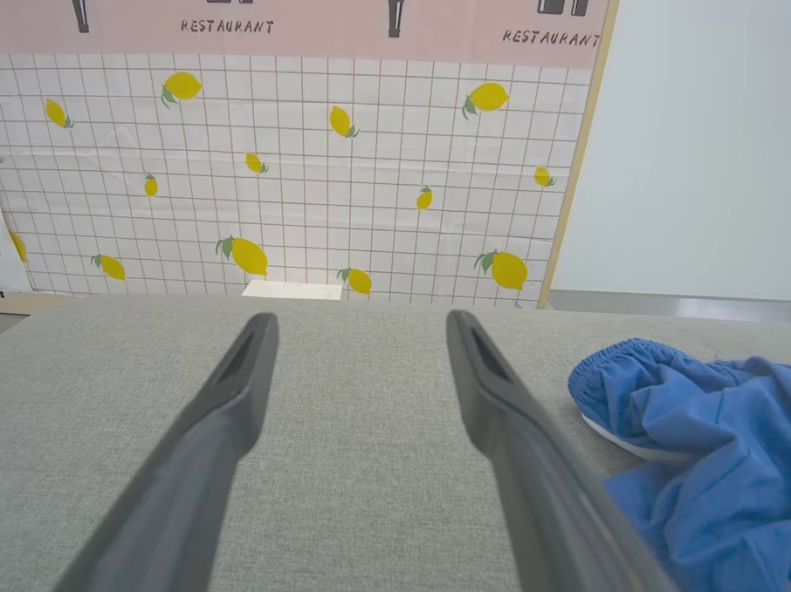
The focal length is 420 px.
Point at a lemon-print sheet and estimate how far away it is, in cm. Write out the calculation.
Pixel: (203, 173)
Opposite edges: (271, 279), (277, 56)
Apparent span = √((277 − 271)² + (279 − 56)²) = 223 px
Actual span ≈ 45.5 cm
Distance from the camera = focal length × actual span / apparent span = 420 × 45.5 / 223 = 85.7 cm
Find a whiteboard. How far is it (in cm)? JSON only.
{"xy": [739, 202], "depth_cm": 98.0}
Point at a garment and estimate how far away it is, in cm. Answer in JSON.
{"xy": [766, 516], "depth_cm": 17.0}
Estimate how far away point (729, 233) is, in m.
1.016
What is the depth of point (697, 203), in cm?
98.9
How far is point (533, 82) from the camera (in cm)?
77.2
